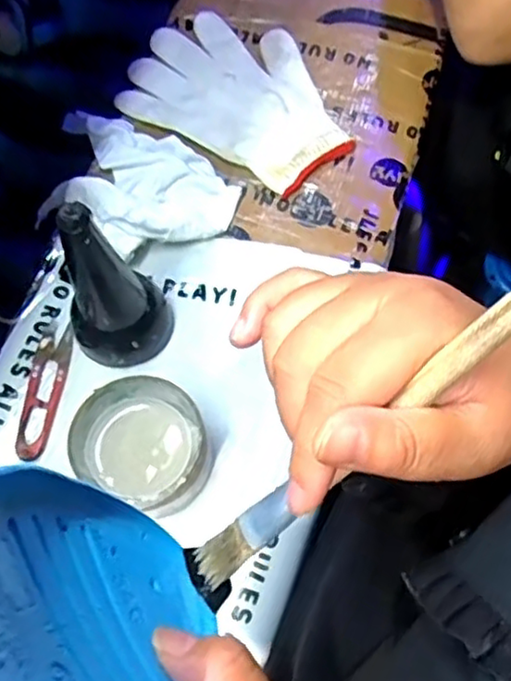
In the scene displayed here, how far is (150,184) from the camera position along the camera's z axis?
549 mm

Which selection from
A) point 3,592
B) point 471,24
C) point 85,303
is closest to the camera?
point 3,592

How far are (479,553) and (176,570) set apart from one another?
11.9cm

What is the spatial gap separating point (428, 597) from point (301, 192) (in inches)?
15.85

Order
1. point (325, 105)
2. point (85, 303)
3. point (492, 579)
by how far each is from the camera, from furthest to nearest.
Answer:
1. point (325, 105)
2. point (85, 303)
3. point (492, 579)

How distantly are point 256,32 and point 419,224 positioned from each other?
62.2 centimetres

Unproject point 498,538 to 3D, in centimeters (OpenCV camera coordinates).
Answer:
(8.2, 6.7, 21.4)

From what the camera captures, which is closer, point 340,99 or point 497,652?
point 497,652

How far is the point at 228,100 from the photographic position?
0.586m

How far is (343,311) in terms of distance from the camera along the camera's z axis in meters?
0.223

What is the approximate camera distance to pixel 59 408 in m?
0.483

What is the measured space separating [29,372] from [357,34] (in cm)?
41.4

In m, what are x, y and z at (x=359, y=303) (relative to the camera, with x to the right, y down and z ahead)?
(0.035, -0.012, 0.224)

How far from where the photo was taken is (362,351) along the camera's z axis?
0.206 m

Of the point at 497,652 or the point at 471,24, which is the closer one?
the point at 497,652

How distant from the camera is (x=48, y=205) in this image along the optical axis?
55.8cm

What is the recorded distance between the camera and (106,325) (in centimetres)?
45.9

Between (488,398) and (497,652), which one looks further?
(488,398)

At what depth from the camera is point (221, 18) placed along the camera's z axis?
24.46 inches

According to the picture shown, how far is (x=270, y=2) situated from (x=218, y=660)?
600 mm

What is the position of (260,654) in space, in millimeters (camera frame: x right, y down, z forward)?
(3, 202, 416)

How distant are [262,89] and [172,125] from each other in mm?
84

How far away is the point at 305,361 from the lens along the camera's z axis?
217 mm
